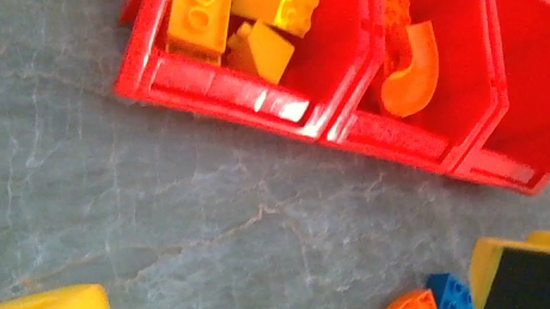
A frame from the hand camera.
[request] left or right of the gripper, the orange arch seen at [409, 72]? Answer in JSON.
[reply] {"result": "right"}
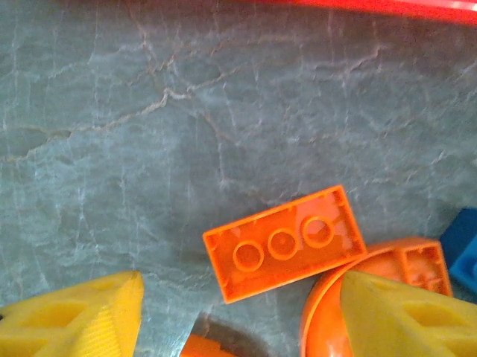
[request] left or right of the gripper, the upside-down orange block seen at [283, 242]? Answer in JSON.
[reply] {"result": "right"}
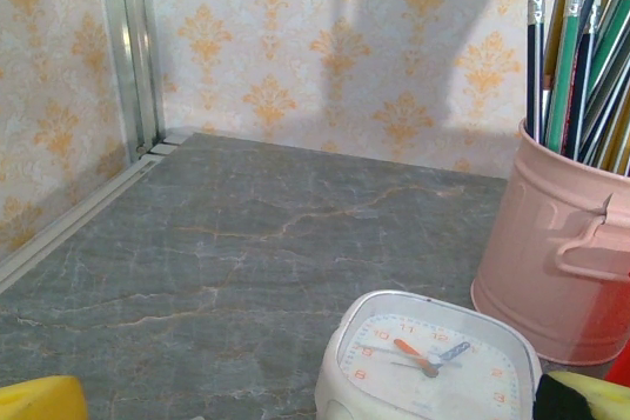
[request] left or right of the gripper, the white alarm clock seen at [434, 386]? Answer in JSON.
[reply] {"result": "right"}
